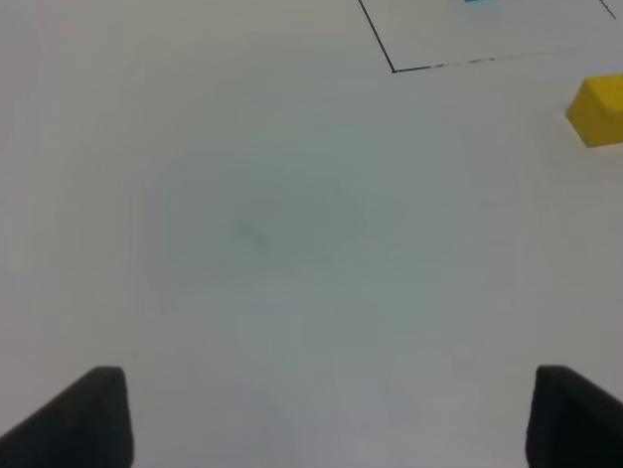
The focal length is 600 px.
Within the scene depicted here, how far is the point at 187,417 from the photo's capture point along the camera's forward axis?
0.332 meters

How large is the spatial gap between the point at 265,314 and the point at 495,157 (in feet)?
0.674

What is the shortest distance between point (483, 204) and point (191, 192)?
203 millimetres

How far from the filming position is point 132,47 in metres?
0.521

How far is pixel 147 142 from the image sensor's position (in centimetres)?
45.6

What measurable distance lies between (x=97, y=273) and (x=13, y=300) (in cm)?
5.1

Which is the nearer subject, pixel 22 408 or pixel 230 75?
pixel 22 408

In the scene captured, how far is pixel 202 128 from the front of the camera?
46.3cm

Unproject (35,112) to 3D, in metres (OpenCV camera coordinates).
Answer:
(-0.216, -0.095, 0.477)

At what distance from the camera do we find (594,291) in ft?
1.229

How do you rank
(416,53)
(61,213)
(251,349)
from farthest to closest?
(416,53) > (61,213) > (251,349)

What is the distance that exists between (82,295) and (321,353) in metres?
0.153

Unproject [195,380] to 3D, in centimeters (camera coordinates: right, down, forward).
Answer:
(-6.6, 8.3, 34.5)

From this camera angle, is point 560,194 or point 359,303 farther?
point 560,194

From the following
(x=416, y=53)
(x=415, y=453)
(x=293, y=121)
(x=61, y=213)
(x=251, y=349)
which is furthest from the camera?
(x=416, y=53)

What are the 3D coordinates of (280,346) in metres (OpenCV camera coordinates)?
(-0.018, 0.066, 0.356)

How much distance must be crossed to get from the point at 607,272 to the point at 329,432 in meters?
0.202

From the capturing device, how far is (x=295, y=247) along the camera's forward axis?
397 mm

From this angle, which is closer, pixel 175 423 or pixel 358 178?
pixel 175 423

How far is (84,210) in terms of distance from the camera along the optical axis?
0.419 metres

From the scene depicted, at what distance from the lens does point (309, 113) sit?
470 mm

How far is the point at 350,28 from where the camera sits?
53.2 centimetres

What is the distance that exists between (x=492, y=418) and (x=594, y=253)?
135 mm
